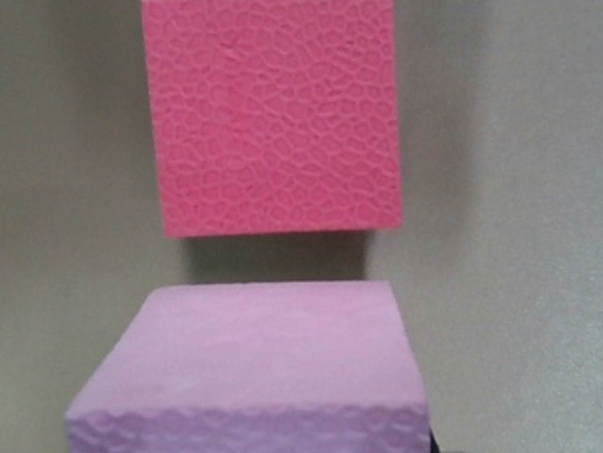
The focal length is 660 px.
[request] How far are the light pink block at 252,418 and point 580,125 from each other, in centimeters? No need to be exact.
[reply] 15 centimetres
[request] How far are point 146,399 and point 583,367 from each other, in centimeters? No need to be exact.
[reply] 16 centimetres
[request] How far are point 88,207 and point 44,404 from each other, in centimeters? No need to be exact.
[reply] 8 centimetres
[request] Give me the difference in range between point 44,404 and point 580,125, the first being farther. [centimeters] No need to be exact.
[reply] 7 centimetres
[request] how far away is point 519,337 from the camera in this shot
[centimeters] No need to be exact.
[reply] 22 centimetres
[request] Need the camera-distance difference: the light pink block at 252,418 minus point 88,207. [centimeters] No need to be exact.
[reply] -14 centimetres
